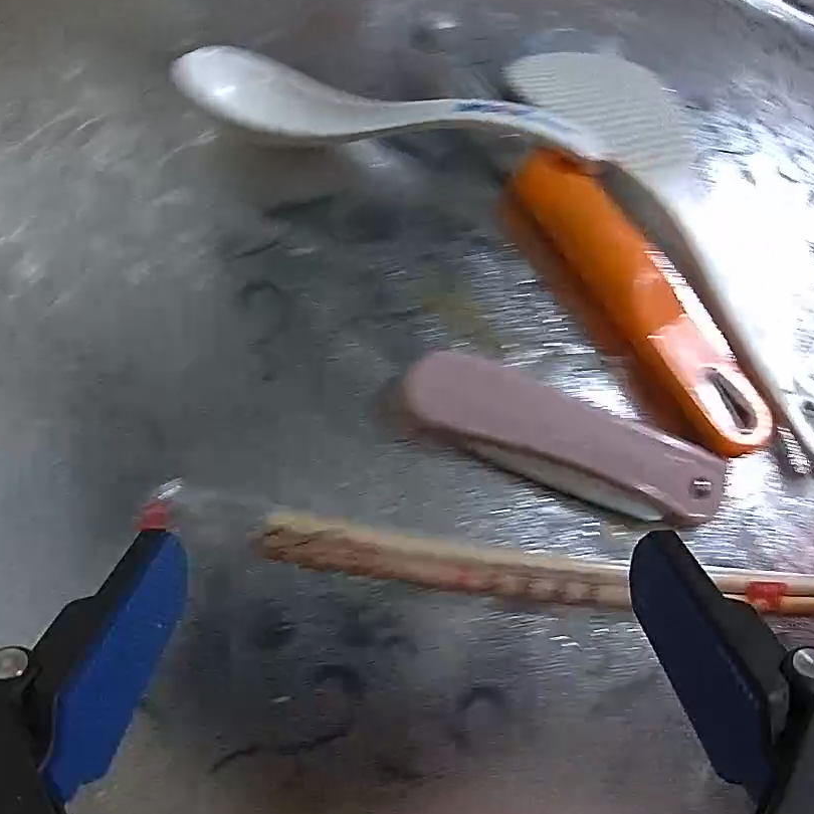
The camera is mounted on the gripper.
Viewing this photo upside down, on which side of the white rice paddle at <619, 122> does the white ceramic spoon at <286, 103> appear: right or left?
Right

To crop this photo so the white ceramic spoon at <286, 103> is cut out but the white rice paddle at <619, 122> stays in, which side should be trimmed: right or left?
Left

Between saying the pink folding knife at <559, 442> is on the photo's right and saying it is on the photo's left, which is the mistake, the first or the second?
The second

